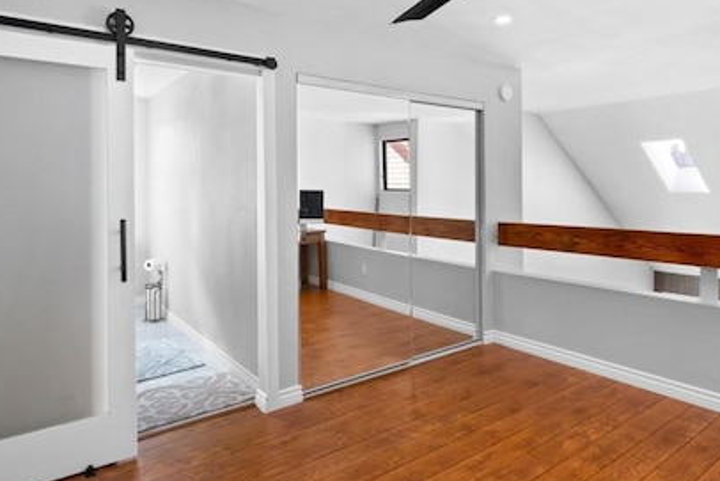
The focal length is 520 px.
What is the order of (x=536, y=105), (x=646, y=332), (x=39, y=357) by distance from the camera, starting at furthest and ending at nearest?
(x=536, y=105) → (x=646, y=332) → (x=39, y=357)

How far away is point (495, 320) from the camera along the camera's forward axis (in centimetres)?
433

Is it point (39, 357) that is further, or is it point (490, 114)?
point (490, 114)

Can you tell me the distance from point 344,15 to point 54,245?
1962 millimetres

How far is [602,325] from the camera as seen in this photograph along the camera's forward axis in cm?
349

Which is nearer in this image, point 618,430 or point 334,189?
point 618,430

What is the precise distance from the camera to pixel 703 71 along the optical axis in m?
4.19

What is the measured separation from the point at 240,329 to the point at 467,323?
1.79 metres

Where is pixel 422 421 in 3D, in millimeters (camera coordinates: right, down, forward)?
(370, 1002, 3035)

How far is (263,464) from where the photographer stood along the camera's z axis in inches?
107

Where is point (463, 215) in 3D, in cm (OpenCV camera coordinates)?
(87, -21, 426)

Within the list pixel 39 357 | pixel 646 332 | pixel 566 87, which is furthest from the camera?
pixel 566 87

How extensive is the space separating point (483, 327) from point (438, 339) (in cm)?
38

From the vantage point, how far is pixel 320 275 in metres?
3.82

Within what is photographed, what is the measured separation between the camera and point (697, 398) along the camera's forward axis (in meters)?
2.99

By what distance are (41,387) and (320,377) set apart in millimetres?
1506

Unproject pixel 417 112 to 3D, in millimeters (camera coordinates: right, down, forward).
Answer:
(447, -974, 3888)

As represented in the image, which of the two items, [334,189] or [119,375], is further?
[334,189]

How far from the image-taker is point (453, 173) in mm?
4185

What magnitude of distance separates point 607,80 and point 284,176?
11.2 feet

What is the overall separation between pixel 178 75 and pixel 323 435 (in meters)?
3.40

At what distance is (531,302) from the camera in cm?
401

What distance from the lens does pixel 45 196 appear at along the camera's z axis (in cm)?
265
